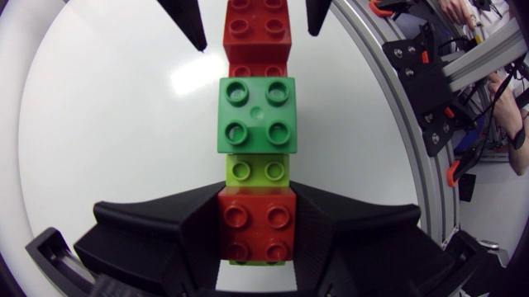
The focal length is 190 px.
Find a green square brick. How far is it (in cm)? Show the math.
Location: (256, 129)
Edge pixels: (218, 115), (295, 115)
Size in the image = 295 - 218 = 77 px
Actual size ≈ 3.2 cm
Depth = focal length × actual size / size in the image = 190 × 3.2 / 77 = 7.9 cm
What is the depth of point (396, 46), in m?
0.174
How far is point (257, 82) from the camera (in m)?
0.079
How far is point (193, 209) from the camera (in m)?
0.051
